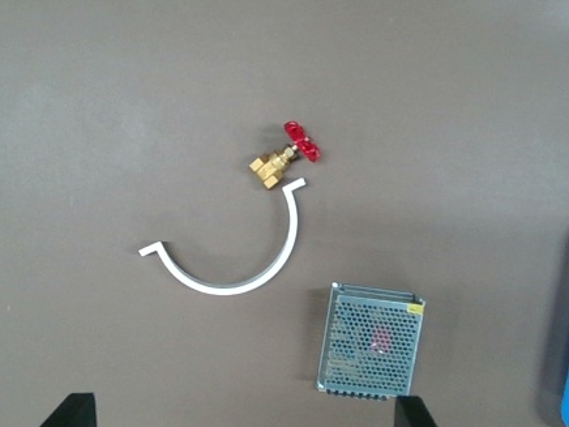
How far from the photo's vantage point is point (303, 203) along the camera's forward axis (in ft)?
1.915

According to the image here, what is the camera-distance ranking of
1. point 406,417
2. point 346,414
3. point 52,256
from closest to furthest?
point 406,417 → point 52,256 → point 346,414

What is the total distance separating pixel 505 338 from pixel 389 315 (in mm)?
167

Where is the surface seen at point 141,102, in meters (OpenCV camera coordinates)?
(-0.159, -0.123, 0.564)

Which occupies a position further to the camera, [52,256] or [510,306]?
[510,306]

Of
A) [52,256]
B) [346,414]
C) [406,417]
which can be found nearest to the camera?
[406,417]

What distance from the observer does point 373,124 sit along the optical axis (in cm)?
58.4

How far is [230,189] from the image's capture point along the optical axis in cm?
57.7

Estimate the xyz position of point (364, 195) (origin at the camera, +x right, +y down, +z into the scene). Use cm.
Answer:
(9.3, -2.1, 58.8)

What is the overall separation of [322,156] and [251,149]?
0.269 feet

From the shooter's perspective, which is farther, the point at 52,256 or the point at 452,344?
the point at 452,344

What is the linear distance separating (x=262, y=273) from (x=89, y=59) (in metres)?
0.305

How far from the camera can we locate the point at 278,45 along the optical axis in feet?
1.873

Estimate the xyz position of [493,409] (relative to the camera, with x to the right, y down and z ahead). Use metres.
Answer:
(0.259, 0.242, 0.616)

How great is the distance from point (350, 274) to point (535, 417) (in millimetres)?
299

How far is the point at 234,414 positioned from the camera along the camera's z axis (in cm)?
59.3

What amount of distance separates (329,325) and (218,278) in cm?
13.8

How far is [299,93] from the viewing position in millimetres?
576

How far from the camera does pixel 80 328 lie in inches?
22.59

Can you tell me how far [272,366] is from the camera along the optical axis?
0.593m

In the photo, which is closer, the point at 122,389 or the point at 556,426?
the point at 122,389

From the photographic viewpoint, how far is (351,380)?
56.3 cm

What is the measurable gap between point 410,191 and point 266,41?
236mm
